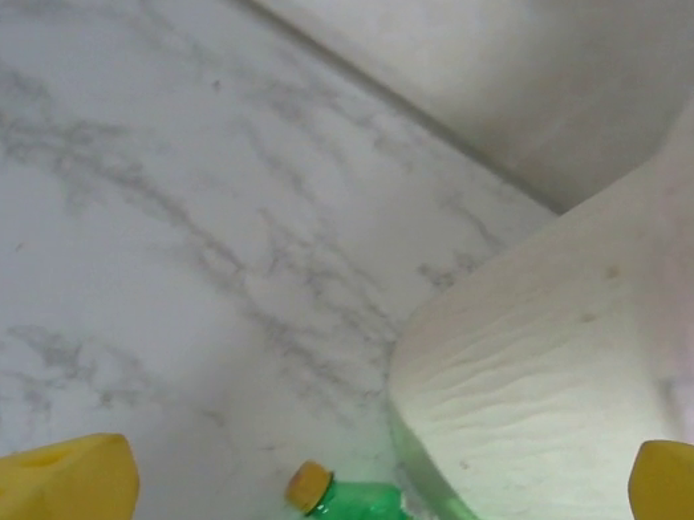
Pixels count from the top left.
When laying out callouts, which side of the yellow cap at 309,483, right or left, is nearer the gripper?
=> right
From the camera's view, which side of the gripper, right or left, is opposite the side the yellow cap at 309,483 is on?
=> right
